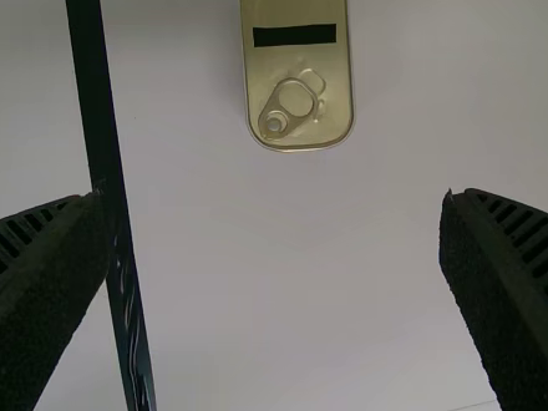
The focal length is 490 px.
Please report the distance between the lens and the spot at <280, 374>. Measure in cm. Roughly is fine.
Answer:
~31 centimetres
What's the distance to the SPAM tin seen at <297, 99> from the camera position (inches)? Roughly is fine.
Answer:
~10 inches
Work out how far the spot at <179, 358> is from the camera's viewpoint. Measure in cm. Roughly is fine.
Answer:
~31 centimetres
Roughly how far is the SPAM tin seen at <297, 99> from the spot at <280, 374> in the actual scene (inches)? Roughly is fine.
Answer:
~7 inches
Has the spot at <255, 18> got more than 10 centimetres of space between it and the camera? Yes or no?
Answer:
Yes
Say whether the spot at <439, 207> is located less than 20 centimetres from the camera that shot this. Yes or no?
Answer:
No
